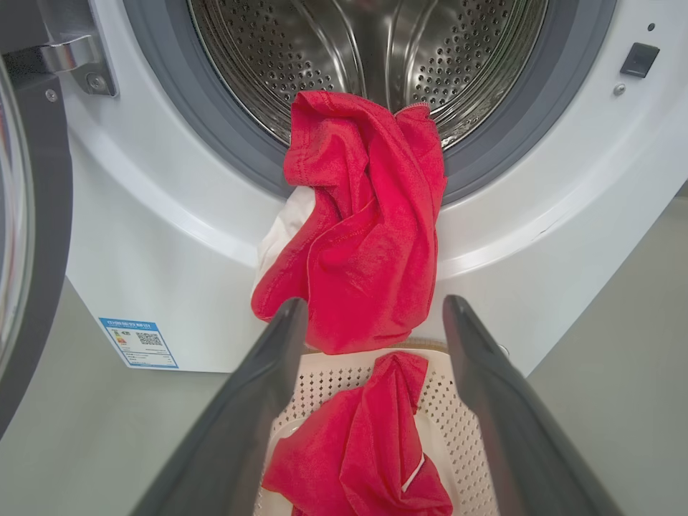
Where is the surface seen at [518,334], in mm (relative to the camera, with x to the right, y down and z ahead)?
(209, 92, 395)

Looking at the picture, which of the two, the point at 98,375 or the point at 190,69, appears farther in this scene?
the point at 98,375

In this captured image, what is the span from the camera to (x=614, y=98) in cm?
25.5

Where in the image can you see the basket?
(442, 405)

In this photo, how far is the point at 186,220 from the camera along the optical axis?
0.358m

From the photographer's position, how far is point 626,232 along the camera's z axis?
298mm

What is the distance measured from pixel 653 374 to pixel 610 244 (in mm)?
545

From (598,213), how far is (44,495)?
2.214 feet

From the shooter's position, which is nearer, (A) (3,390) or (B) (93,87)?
(A) (3,390)

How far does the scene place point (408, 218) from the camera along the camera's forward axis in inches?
10.89

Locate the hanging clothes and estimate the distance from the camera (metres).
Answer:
(360, 229), 0.284 metres

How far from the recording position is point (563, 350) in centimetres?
63.3

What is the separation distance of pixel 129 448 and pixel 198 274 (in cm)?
26.2

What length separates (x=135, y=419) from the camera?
47.4 centimetres

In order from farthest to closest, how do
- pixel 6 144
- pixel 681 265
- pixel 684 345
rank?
pixel 681 265, pixel 684 345, pixel 6 144

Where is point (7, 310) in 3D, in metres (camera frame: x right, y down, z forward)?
(-0.168, 0.026, 0.178)

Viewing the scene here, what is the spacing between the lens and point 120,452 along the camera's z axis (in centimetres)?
44.3

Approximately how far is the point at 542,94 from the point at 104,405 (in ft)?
2.059

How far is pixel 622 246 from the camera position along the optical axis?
0.305m
